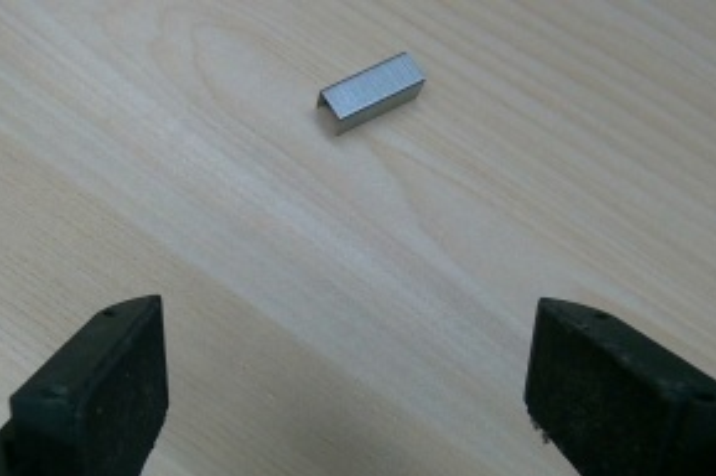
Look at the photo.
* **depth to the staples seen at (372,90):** 17 centimetres
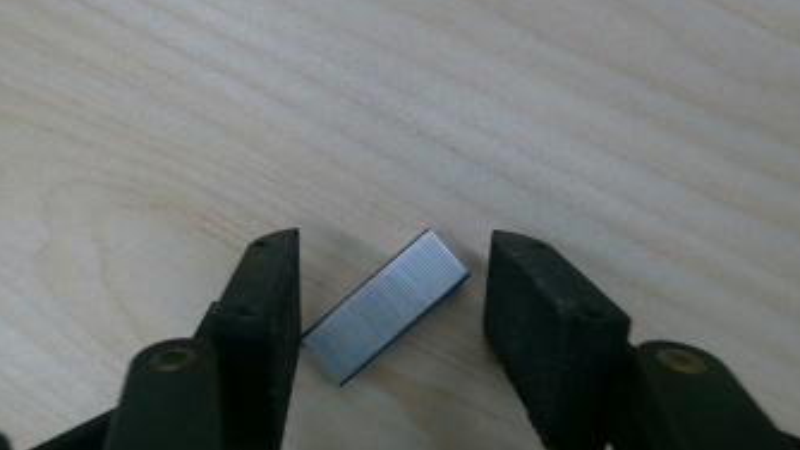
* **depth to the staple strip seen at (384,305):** 10 centimetres
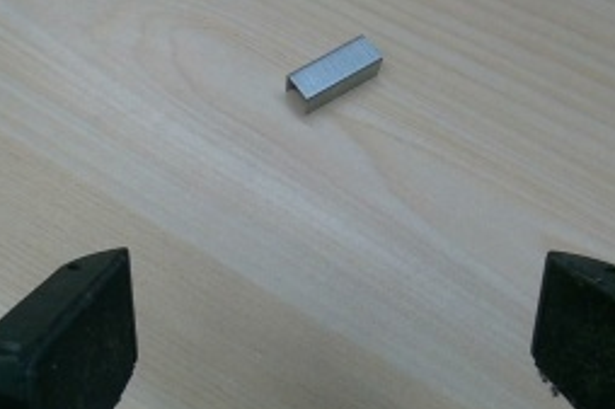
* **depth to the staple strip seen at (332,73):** 19 centimetres
